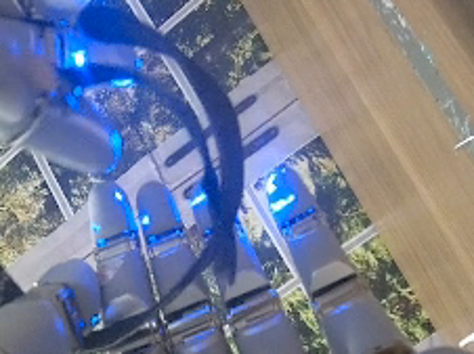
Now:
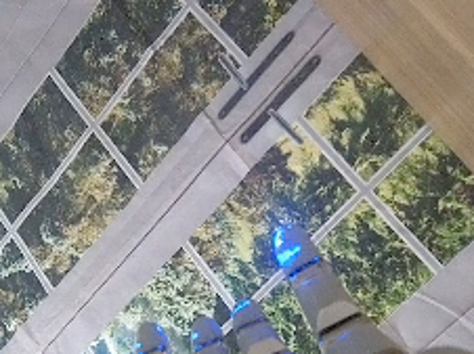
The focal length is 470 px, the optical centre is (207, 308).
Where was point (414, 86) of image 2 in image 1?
[363, 185]
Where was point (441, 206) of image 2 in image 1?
hidden
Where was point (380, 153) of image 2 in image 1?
hidden
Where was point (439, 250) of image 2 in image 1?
out of view
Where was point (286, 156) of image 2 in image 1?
hidden
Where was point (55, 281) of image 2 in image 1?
out of view
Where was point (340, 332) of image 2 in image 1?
on the gripper
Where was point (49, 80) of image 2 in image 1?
out of view
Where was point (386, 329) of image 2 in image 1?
out of view
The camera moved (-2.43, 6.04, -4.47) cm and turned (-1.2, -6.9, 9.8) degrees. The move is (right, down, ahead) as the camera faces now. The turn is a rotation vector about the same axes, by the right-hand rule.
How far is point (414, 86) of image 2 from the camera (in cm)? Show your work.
Match in image 1: (363, 185)
Lens distortion: small, but non-square pixels can throw off triangulation
Depth ≈ 46.4 cm
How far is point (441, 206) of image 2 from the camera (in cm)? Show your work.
Match in image 1: hidden, so can't triangulate
Depth ≈ 49.9 cm
